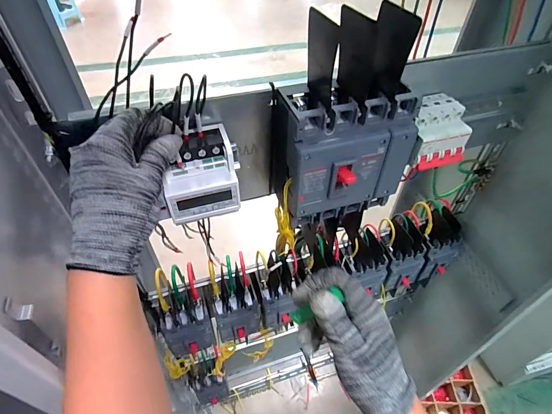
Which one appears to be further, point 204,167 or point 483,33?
point 483,33

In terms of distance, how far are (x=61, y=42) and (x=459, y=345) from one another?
3.329ft

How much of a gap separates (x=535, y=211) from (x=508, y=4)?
0.354 m

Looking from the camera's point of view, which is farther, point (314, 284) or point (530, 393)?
point (530, 393)

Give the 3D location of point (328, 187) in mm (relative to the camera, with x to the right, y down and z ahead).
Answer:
(60, -22, 388)

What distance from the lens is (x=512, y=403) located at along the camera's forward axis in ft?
4.103

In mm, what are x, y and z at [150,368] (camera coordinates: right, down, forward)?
(-101, 130, 273)

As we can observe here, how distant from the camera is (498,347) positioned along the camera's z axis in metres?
1.267

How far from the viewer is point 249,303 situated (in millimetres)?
578

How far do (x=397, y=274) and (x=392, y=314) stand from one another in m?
0.446

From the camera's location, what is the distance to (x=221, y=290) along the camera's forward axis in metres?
0.575

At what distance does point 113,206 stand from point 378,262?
494mm

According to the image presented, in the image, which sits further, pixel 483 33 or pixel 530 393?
pixel 530 393

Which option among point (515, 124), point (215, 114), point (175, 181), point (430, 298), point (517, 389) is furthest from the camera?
point (517, 389)

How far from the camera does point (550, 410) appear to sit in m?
1.273

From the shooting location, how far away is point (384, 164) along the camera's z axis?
0.392 m

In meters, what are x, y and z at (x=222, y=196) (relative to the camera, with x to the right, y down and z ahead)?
(-0.057, -0.011, 0.361)

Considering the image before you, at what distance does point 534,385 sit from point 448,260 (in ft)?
3.495

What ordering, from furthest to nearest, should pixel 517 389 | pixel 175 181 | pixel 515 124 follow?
pixel 517 389 > pixel 515 124 > pixel 175 181

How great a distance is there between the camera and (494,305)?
2.305ft

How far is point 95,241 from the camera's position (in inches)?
9.69

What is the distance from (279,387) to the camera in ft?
4.130

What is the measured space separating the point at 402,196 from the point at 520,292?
32.7 centimetres
